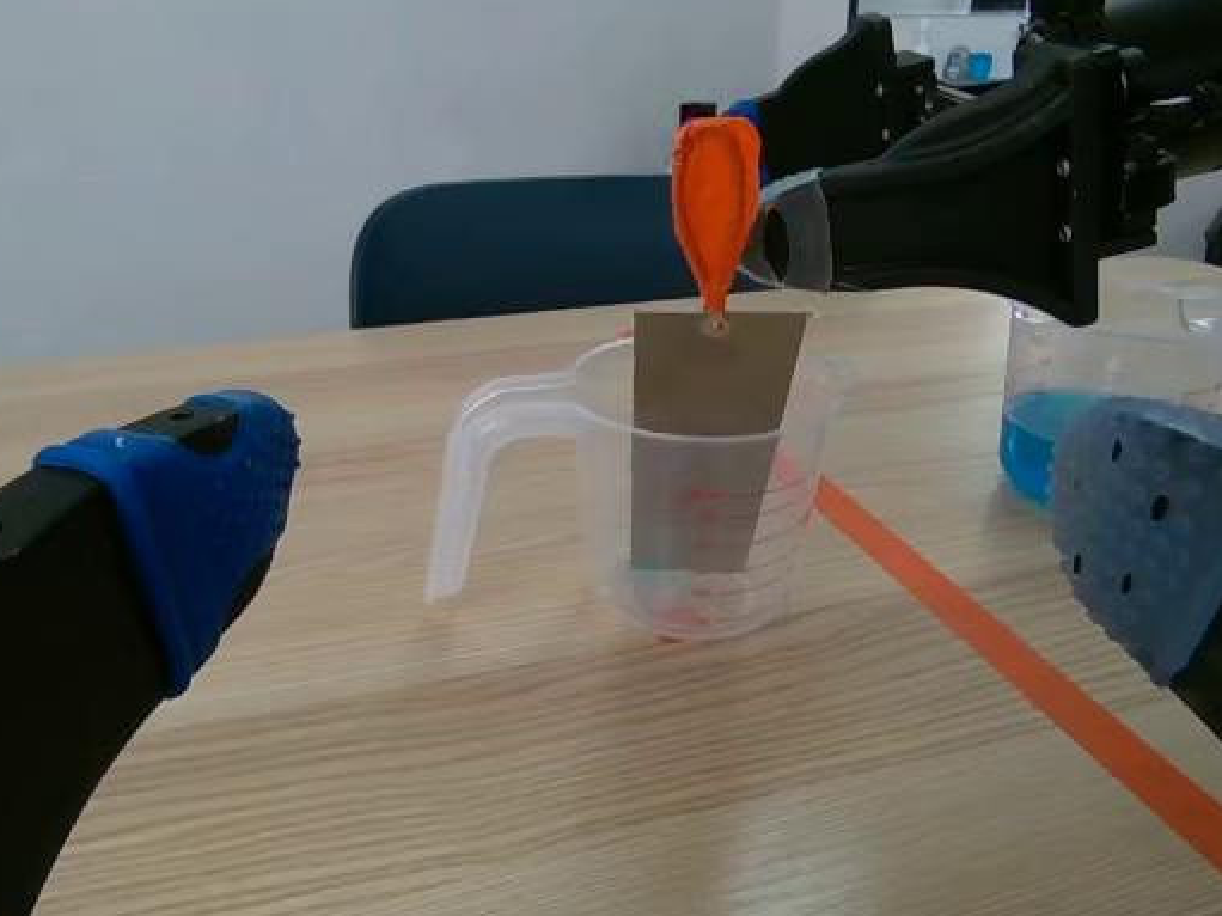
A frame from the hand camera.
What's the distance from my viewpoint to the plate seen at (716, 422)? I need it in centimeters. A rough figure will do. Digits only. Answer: 29
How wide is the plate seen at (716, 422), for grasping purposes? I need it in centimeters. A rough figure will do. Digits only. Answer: 4
